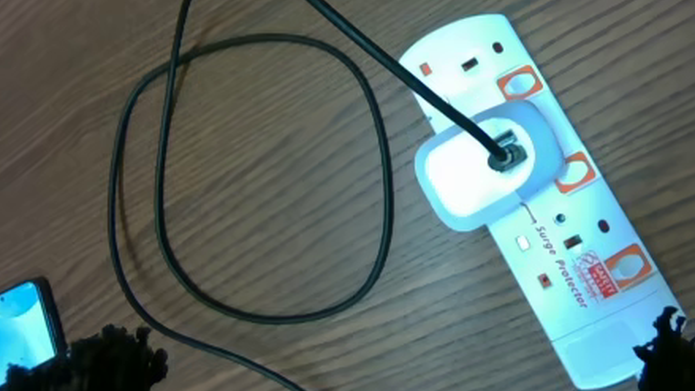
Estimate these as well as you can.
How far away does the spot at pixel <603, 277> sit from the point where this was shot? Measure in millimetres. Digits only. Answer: 250
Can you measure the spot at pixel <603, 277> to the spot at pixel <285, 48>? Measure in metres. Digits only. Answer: 0.239
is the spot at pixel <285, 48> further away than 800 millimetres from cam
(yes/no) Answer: No
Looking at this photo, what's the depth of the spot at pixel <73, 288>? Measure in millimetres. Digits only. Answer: 410
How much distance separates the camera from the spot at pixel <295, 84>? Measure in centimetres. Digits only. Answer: 34.1
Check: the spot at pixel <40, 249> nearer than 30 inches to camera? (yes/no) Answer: Yes
